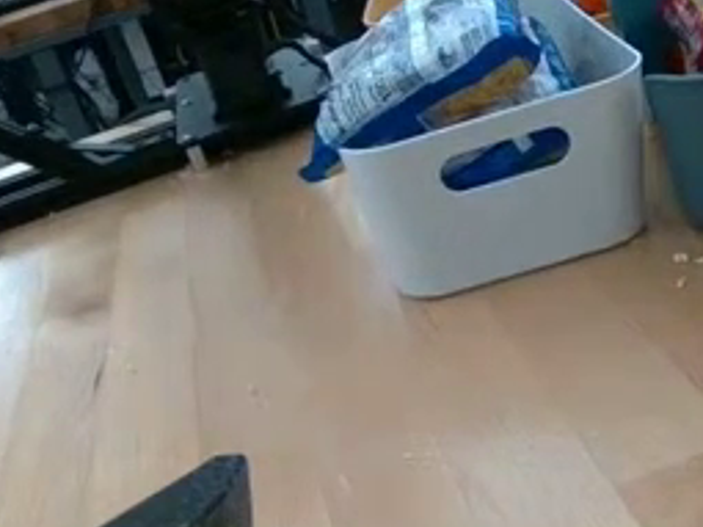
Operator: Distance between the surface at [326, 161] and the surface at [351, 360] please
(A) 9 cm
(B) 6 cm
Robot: (A)
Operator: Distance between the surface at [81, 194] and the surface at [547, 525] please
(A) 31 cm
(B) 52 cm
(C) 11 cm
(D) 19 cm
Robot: (B)
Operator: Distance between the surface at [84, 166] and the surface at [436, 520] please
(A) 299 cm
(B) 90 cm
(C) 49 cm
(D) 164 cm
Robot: (C)
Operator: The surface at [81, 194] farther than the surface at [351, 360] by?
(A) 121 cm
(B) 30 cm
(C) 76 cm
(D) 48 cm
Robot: (B)
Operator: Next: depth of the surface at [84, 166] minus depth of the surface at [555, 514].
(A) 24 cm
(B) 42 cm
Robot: (B)
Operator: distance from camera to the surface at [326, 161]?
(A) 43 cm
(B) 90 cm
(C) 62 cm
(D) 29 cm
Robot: (A)
